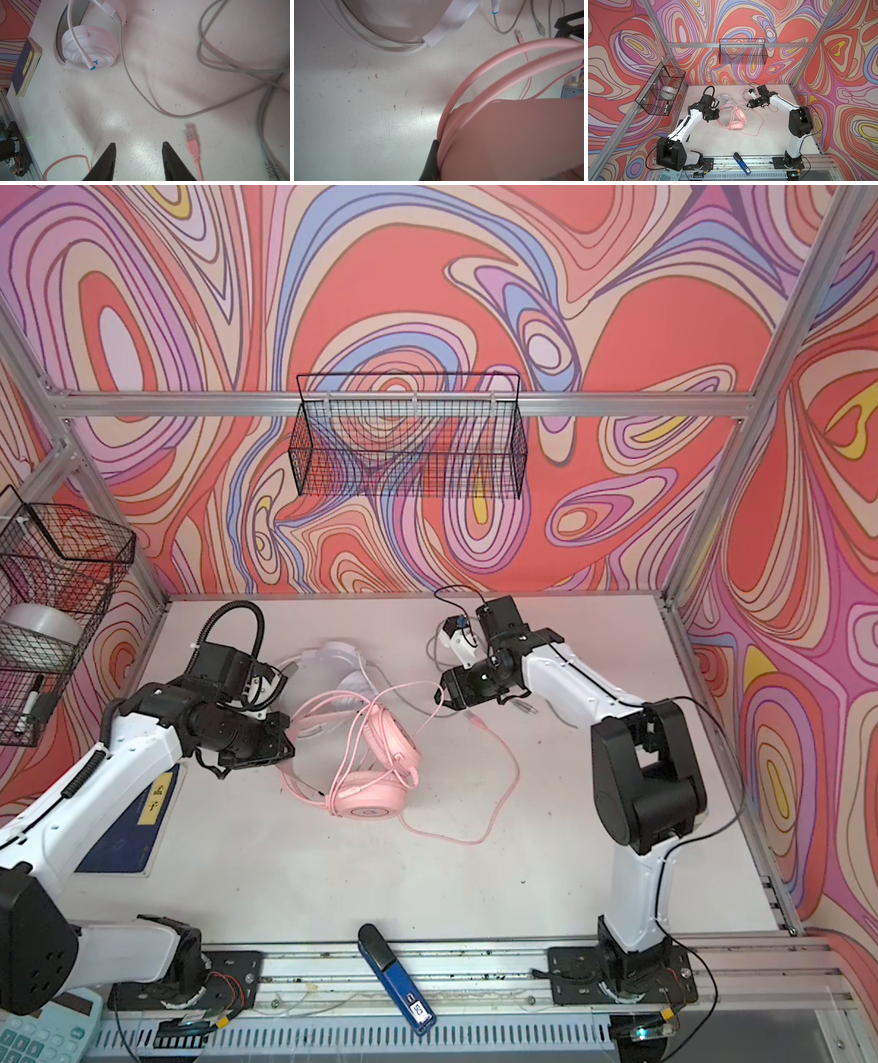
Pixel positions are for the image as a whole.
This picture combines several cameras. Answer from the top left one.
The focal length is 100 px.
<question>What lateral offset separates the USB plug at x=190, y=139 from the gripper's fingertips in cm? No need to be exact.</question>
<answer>Maybe 8 centimeters right.</answer>
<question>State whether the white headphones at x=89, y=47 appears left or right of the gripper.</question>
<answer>I'm going with left.</answer>
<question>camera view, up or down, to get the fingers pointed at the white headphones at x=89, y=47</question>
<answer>Go up.</answer>
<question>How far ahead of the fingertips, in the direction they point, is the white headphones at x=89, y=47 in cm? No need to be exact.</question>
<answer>11 centimeters or so.</answer>
